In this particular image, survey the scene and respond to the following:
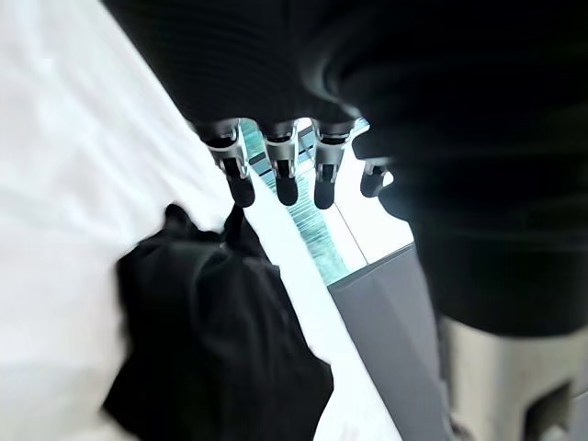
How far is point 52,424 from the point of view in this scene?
97mm

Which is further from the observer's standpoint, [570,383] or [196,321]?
[196,321]

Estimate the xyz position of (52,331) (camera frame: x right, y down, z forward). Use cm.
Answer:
(-10.2, 4.2, 11.4)

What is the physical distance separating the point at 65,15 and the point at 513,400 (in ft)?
1.31

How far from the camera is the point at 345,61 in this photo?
0.180ft

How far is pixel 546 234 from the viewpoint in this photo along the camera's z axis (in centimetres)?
5.2

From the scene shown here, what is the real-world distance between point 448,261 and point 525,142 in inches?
1.07

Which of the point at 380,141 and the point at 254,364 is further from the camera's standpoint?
the point at 254,364

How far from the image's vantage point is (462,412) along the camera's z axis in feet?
0.24

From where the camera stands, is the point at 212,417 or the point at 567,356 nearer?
the point at 567,356

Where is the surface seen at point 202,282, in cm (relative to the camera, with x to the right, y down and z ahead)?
(-6.1, 3.3, 17.1)

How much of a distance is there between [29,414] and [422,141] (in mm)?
146

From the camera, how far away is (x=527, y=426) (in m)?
0.07

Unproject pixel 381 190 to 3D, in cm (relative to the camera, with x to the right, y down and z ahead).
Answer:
(2.0, -0.9, 6.8)

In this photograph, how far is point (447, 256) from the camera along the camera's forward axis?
0.204 ft

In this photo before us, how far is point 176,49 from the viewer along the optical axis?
64 millimetres

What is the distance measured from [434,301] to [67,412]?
0.446 feet

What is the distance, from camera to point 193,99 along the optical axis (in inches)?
3.05

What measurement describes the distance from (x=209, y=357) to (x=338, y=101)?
13.8 cm

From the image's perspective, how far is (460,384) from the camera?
71 mm
